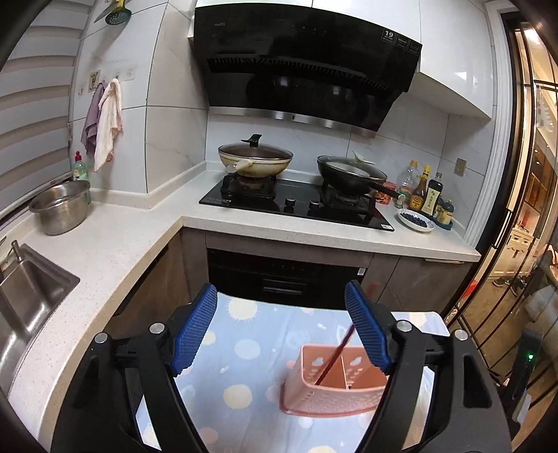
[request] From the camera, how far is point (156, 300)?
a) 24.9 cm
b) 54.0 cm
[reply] b)
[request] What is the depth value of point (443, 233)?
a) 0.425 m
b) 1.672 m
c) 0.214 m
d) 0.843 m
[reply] d)
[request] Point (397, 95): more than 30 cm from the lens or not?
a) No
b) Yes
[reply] b)
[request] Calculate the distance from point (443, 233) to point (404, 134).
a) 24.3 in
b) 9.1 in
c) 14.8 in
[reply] a)
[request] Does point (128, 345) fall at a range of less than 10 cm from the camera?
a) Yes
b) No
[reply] a)
